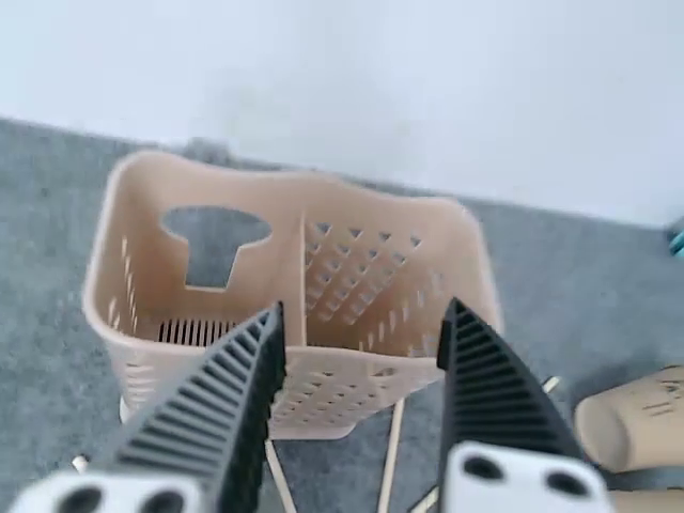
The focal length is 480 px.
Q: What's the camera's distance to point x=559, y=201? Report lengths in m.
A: ~0.529 m.
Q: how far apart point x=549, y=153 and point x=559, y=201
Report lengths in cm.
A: ~8.0 cm.
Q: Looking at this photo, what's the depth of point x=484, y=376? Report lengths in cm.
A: ~10.2 cm.
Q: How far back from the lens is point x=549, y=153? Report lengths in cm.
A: ~46.9 cm.
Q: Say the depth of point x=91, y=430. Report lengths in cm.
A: ~29.3 cm.
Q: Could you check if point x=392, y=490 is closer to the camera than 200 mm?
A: No.
